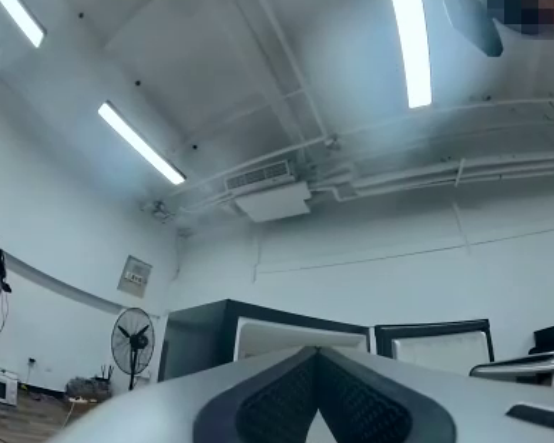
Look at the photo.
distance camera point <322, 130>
about 2.4 meters
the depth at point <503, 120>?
about 1.7 meters
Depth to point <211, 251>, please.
about 3.8 meters
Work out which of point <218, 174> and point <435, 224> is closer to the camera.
point <435, 224>
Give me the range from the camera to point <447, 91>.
about 1.9 meters
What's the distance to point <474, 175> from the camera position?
about 1.7 meters
